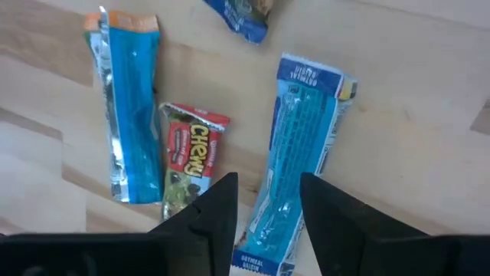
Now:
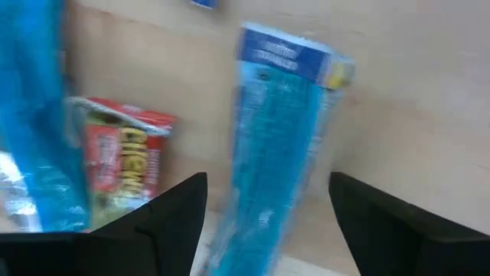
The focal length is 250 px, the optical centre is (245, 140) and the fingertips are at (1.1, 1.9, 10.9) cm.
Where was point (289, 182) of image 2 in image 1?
[309, 167]
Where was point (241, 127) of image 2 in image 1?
[277, 125]
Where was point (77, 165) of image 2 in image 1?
[156, 152]
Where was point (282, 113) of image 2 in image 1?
[306, 115]
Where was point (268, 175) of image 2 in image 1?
[294, 161]
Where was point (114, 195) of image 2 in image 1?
[182, 173]
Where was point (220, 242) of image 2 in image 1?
[256, 214]
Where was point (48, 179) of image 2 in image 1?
[138, 160]
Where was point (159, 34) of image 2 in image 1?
[221, 60]
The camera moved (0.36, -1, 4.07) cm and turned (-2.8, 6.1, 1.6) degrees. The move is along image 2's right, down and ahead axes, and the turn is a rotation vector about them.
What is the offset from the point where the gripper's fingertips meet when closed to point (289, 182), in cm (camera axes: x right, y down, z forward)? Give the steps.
In image 1: (309, 167)
Lens distortion: small
Corrected for the turn = (309, 167) rotated by (2.8, -6.1, -1.6) degrees = (282, 153)
Parallax in y = 153 - 182 = -29 px
Pixels from centre = 153 - 140 = 13 px
Depth = (focal length * move down - pixels from centre * move ahead) / parallax = (250 * (-1) - 13 * 4.07) / (-29) = (-250 - 52.91) / (-29) = -302.91 / (-29) = 10.4 cm
Right of the camera = (x - centre x) * depth / focal length = (289 - 245) * 10.4 / 250 = 1.8 cm
Down from the camera = (y - centre y) * depth / focal length = (182 - 140) * 10.4 / 250 = 1.7 cm
Offset = (right, down, depth) - fingertips = (1.8, 1.7, 10.4) - (1.1, 1.9, 10.9) = (0.7, -0.2, -0.5) cm
Between the fingers? yes
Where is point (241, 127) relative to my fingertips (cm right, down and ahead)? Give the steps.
In image 1: (277, 125)
Lens distortion: small
Corrected for the turn = (277, 125) rotated by (2.8, -6.1, -1.6) degrees = (250, 112)
Parallax in y = 112 - 127 = -15 px
Pixels from centre = 112 - 140 = -28 px
Depth = (focal length * move down - pixels from centre * move ahead) / parallax = (250 * (-1) - (-28) * 4.07) / (-15) = (-250 - (-113.96)) / (-15) = -136.04 / (-15) = 9.1 cm
Right of the camera = (x - centre x) * depth / focal length = (241 - 245) * 9.1 / 250 = -0.1 cm
Down from the camera = (y - centre y) * depth / focal length = (127 - 140) * 9.1 / 250 = -0.5 cm
Offset = (right, down, depth) - fingertips = (-0.1, -0.5, 9.1) - (1.1, 1.9, 10.9) = (-1.2, -2.4, -1.8) cm
Between the fingers? no
